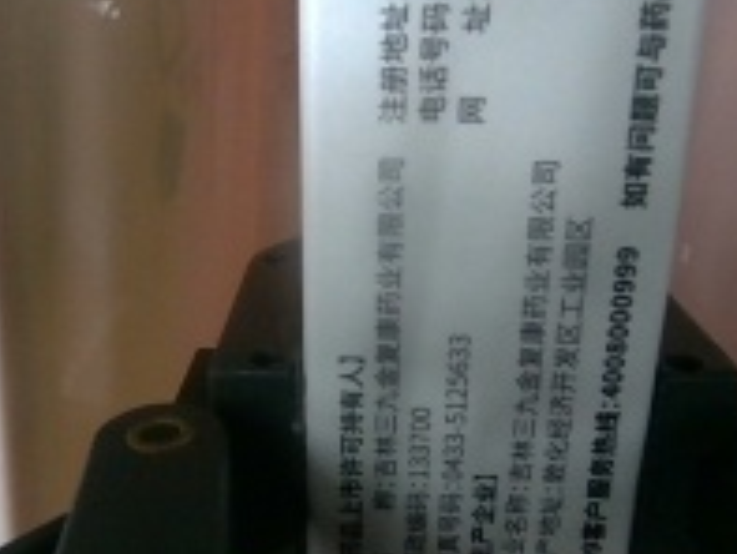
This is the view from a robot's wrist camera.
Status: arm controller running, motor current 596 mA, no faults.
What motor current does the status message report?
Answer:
596 mA
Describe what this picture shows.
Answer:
A white surface printed with dark Chinese text and numbers is seen close up between dark gripper parts, against a blurry brownish-pink background.
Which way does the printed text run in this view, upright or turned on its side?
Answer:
The text is turned on its side, running up the picture.
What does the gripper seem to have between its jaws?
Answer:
A white item with Chinese print
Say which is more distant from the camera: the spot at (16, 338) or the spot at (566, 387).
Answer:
I'd go with the spot at (16, 338).
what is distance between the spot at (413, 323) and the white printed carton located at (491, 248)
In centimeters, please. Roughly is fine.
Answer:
That's roughly 1 cm.
